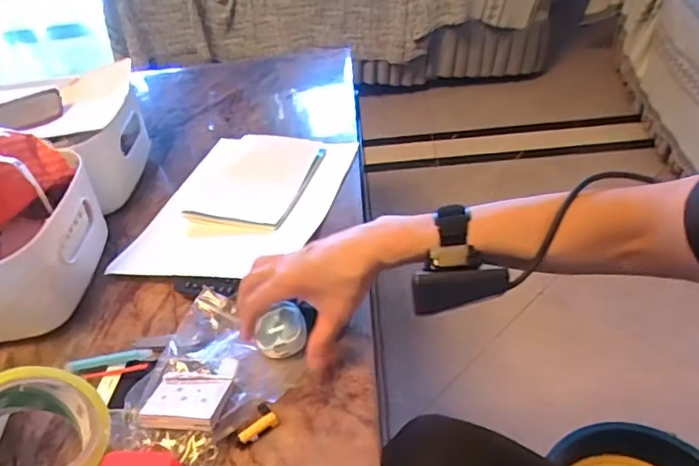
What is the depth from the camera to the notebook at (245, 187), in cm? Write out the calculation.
Edge pixels: (182, 212), (325, 150)
Actual size across the view ≈ 19.7 cm
Size in pixels = √((325 − 182)² + (212 − 150)²) = 156 px
Focal length ≈ 550 px
Distance from the camera = focal length × actual size ÷ size in pixels = 550 × 19.7 ÷ 156 = 69.5 cm
